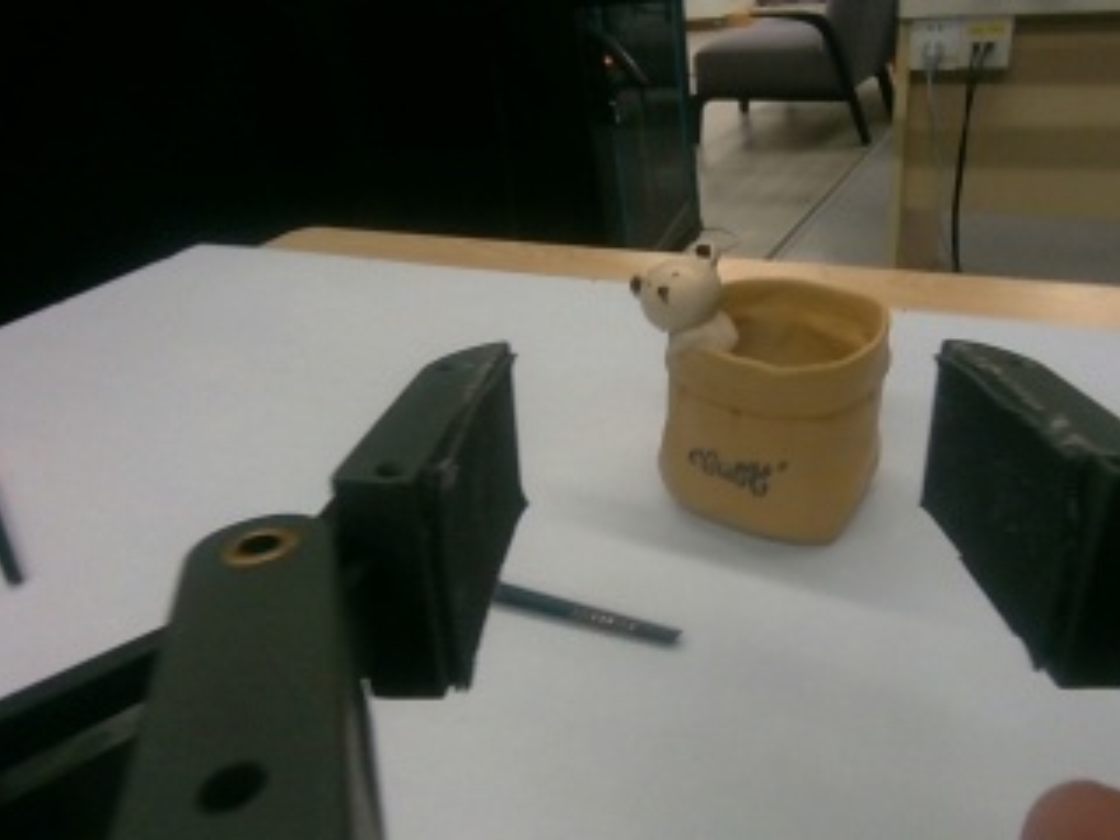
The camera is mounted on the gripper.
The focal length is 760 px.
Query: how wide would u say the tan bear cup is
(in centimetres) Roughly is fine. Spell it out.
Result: Seven centimetres.
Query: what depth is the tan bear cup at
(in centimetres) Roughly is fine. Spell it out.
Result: Twenty-six centimetres.
